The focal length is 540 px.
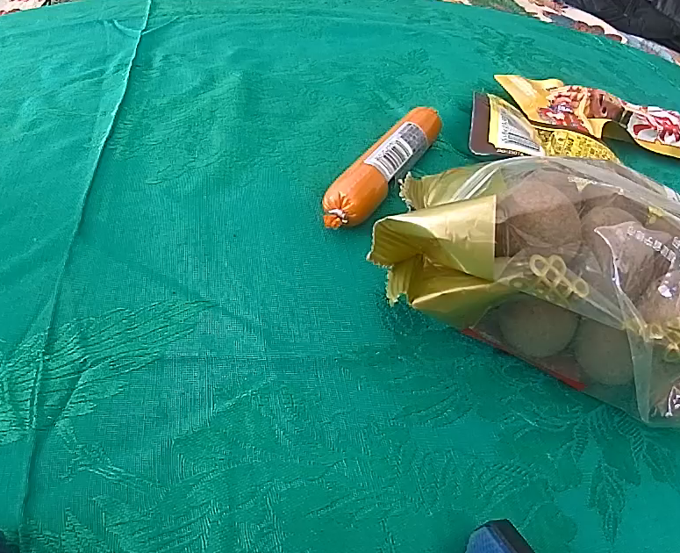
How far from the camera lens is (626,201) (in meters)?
0.120

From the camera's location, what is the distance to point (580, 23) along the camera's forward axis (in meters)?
0.863

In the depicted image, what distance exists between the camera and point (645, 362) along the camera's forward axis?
11.6 centimetres

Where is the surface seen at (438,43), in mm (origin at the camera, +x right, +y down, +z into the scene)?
(73, -162, 349)

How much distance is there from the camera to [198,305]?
0.489ft

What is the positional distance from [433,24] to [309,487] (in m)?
0.373

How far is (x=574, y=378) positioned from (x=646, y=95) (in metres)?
0.358

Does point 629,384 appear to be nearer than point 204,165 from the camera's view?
Yes

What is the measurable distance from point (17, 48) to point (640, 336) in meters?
0.367

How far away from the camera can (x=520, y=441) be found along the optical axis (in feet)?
0.440

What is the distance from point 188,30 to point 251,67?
0.077m

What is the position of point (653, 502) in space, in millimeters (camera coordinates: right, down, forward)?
(92, 57, 125)

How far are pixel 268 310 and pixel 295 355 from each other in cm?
1.7

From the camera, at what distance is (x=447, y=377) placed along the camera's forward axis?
145mm

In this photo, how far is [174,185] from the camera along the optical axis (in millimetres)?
189

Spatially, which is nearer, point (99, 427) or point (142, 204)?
point (99, 427)

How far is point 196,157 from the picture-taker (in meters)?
0.203

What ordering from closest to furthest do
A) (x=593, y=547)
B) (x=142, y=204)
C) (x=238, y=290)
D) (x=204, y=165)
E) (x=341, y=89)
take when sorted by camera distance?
(x=593, y=547) < (x=238, y=290) < (x=142, y=204) < (x=204, y=165) < (x=341, y=89)

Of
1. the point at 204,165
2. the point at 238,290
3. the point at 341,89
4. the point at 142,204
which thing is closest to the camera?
the point at 238,290

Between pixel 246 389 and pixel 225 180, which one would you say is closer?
pixel 246 389

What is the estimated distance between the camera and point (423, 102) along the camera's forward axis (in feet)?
0.883

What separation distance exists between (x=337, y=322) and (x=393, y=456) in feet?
0.140

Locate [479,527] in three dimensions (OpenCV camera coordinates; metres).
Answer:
(0.032, 0.053, 0.106)
